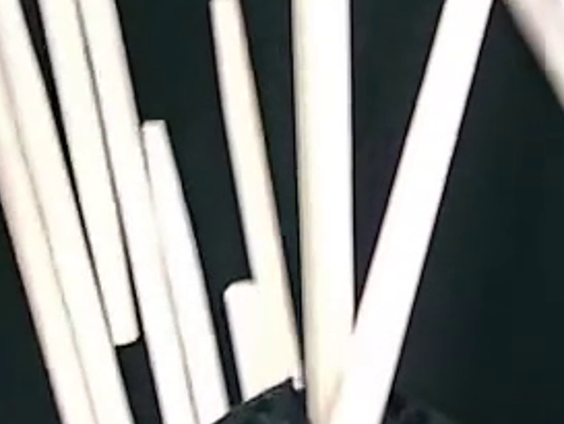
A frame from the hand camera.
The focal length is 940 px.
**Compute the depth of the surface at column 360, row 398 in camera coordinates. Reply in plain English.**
From the viewpoint of this photo, the surface at column 360, row 398 is 123 mm away.

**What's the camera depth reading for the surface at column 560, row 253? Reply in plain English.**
From the lens, the surface at column 560, row 253 is about 173 mm away.

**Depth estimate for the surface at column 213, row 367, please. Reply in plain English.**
The estimated depth of the surface at column 213, row 367 from the camera is 171 mm.

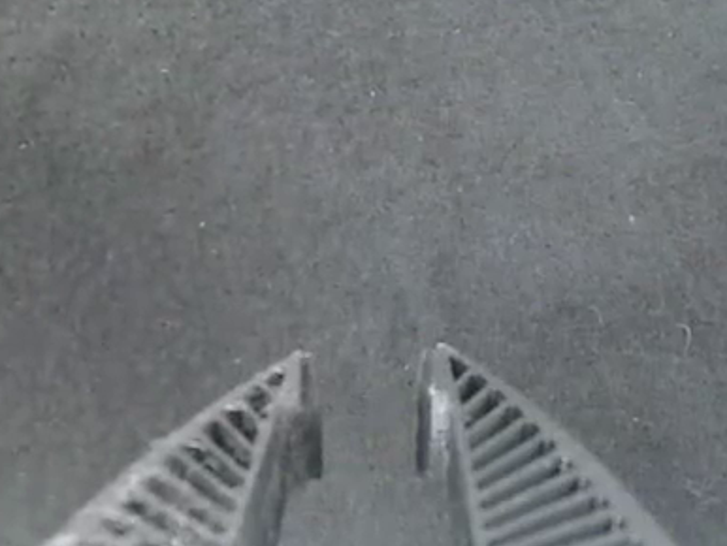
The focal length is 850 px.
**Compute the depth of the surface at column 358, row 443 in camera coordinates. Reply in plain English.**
From the viewpoint of this photo, the surface at column 358, row 443 is 169 mm away.

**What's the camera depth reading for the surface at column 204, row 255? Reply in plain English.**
From the lens, the surface at column 204, row 255 is about 183 mm away.

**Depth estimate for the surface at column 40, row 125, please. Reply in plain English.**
The estimated depth of the surface at column 40, row 125 from the camera is 194 mm.

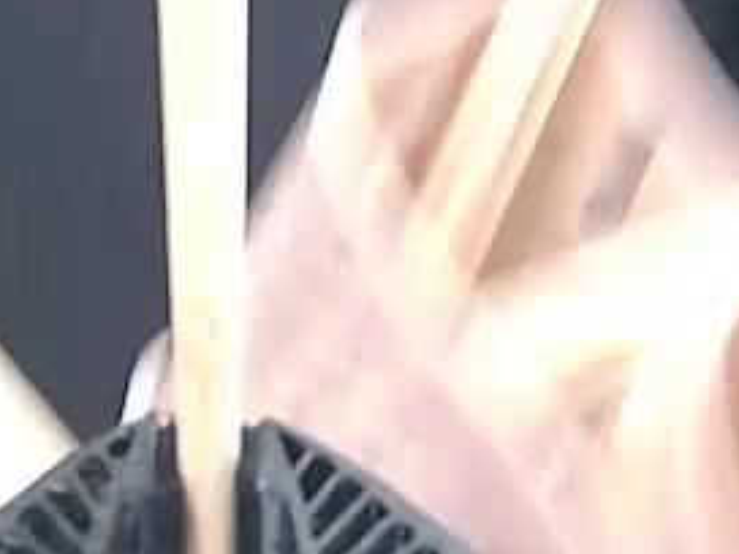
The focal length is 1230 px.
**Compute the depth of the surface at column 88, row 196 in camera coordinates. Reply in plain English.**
From the viewpoint of this photo, the surface at column 88, row 196 is 355 mm away.

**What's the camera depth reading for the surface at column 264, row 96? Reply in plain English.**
From the lens, the surface at column 264, row 96 is about 397 mm away.

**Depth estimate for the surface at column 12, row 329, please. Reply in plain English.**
The estimated depth of the surface at column 12, row 329 from the camera is 329 mm.

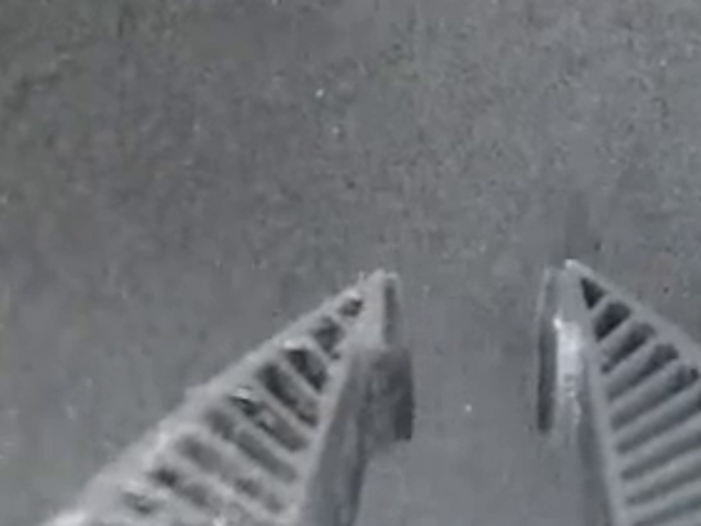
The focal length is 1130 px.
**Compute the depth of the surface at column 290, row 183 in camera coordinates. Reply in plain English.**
From the viewpoint of this photo, the surface at column 290, row 183 is 181 mm away.

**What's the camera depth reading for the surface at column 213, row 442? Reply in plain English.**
From the lens, the surface at column 213, row 442 is about 107 mm away.

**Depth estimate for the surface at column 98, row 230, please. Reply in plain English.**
The estimated depth of the surface at column 98, row 230 from the camera is 183 mm.

